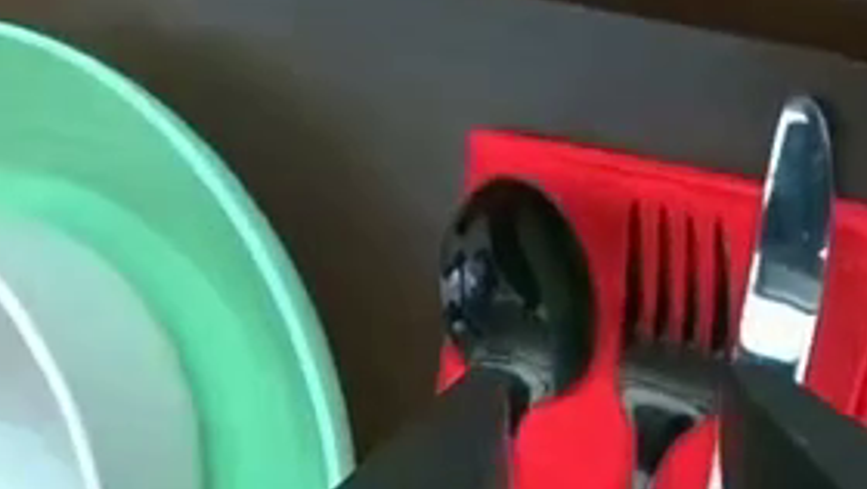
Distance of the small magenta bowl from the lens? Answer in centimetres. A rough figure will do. not in the image
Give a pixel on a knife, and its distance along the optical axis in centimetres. (784, 230), 22 cm
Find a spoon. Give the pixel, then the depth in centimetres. (512, 276), 23 cm
